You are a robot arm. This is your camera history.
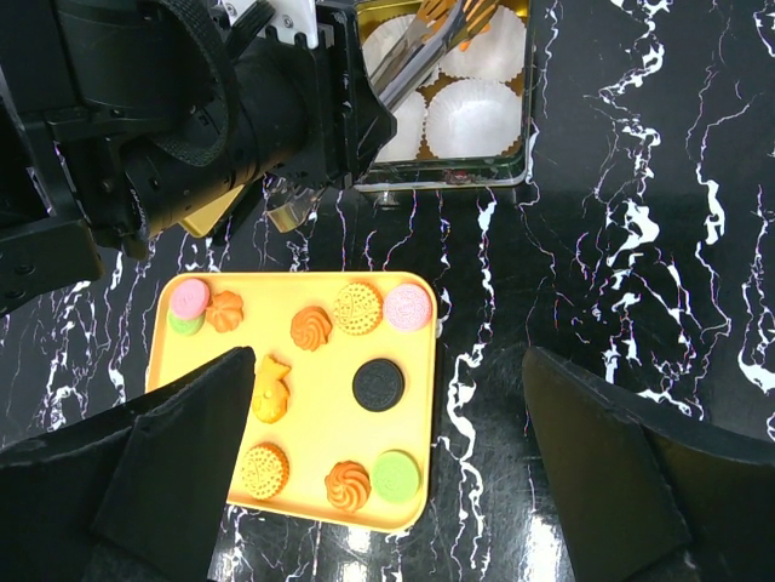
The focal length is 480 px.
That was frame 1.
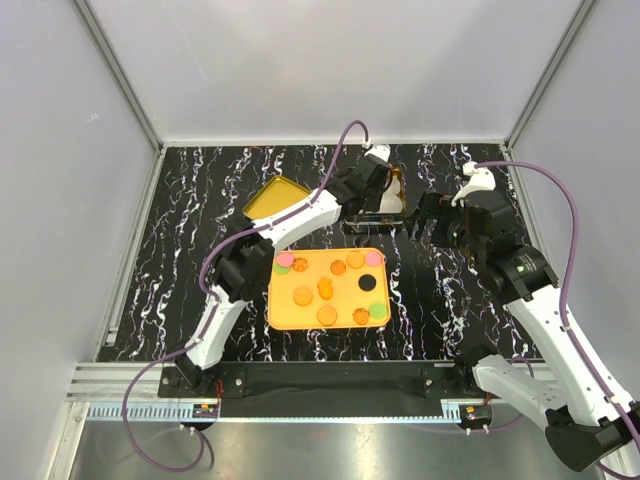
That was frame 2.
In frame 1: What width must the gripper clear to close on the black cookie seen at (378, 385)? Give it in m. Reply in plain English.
0.046 meters or so.
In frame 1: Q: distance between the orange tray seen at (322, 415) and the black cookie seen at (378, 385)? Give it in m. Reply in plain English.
Best guess: 0.066 meters.
